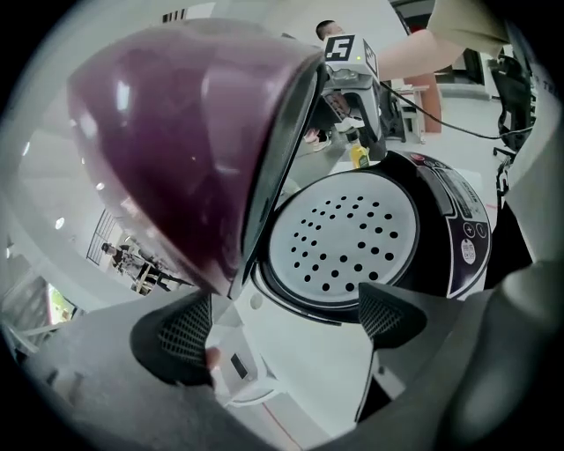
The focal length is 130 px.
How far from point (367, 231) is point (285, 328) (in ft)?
1.052

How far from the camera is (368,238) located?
0.598 ft

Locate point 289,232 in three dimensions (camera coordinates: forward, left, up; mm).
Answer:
(279, -13, -22)

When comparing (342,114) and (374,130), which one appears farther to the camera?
(342,114)

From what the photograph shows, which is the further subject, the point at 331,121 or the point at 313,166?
the point at 313,166

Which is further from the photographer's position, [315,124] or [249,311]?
[249,311]

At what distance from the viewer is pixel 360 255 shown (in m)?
0.176

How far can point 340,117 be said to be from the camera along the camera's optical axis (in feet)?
0.739

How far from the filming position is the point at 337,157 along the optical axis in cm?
154.4

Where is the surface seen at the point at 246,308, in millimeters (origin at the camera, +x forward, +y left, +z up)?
(416, 132, -309)

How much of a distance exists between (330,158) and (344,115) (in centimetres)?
160.0

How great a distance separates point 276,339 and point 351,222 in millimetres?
359

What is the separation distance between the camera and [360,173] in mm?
222

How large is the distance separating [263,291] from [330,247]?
0.142m

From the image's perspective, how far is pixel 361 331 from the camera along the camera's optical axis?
0.677ft

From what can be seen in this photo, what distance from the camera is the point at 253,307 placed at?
1.316 feet

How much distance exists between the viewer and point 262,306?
0.388 meters
